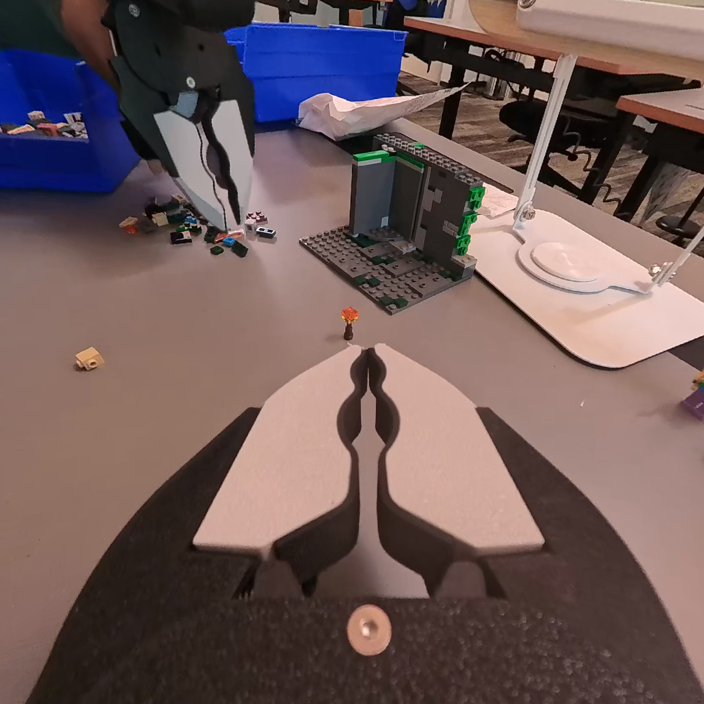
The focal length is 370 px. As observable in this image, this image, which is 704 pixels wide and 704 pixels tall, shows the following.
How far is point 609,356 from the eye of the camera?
0.828ft

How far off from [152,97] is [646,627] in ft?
1.17

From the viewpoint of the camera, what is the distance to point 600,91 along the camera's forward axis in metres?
1.40

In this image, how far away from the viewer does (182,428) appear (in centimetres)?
19.8

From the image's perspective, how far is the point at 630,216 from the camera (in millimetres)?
1639

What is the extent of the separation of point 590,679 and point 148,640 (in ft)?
0.19

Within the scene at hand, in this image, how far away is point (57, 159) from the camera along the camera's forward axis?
0.36m

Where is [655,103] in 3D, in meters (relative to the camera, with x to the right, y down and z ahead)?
(1.000, -0.808, 1.208)

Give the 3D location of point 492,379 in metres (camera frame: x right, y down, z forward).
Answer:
(0.093, 0.020, 0.236)

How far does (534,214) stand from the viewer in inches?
14.53

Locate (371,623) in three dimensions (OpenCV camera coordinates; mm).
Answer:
(3, 38, 49)

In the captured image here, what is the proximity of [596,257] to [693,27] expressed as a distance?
17.6 centimetres

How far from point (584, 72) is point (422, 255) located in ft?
5.26

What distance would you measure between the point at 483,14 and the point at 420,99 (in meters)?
0.20

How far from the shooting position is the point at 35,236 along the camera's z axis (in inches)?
12.92

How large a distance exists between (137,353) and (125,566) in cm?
20.4

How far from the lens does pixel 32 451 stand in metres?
0.18

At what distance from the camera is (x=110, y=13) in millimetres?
243
